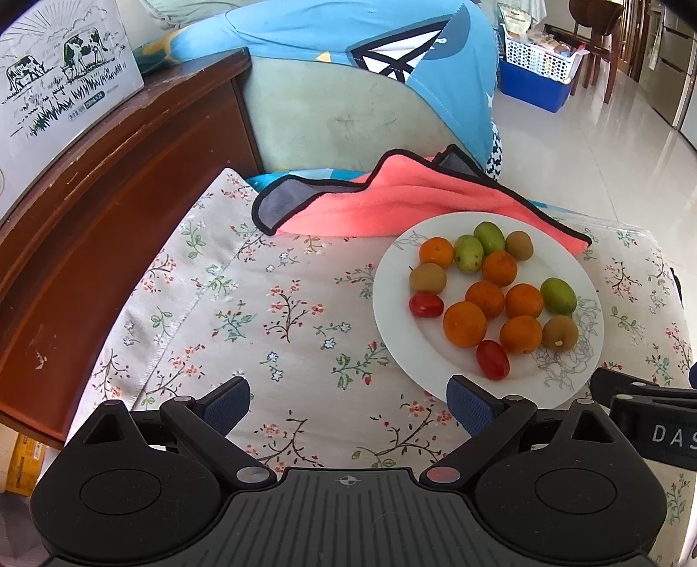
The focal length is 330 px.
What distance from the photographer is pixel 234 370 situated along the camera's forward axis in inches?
9.64

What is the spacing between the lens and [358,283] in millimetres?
287

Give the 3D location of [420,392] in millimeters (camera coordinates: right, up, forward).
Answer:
(50, -64, 221)

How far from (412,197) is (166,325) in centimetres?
27.0

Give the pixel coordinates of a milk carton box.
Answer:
(57, 83)

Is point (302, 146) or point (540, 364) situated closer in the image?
point (540, 364)

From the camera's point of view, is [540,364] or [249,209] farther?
[249,209]

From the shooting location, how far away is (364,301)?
0.902 ft

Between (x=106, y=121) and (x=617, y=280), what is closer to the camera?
(x=106, y=121)

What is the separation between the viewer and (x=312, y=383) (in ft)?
0.77

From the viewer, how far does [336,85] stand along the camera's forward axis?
31.7 centimetres

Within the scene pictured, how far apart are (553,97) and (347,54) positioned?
1.53 metres

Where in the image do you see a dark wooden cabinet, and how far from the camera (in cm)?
(88, 183), 18.4 cm

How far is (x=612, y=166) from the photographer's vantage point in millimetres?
931

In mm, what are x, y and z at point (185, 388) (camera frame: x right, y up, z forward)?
(-136, -73, 239)

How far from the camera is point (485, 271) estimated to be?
254 mm

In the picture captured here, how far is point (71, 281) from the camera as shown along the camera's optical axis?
0.661ft

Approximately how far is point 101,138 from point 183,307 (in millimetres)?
179

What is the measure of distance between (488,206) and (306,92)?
9.97 inches

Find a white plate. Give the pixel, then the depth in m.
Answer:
(393, 305), 0.255 m
